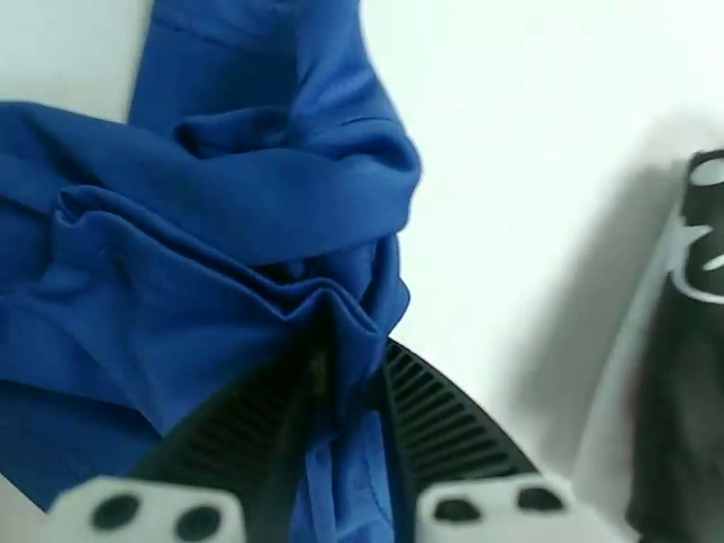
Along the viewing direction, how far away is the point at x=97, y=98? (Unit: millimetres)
179 millimetres.
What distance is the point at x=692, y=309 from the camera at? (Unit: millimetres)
153 millimetres.
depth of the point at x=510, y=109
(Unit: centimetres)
18.6 centimetres.
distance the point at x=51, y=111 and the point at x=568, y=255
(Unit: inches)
7.2 inches.
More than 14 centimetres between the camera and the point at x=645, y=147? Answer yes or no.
Yes.
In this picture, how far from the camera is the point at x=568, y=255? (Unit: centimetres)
19.1 centimetres.
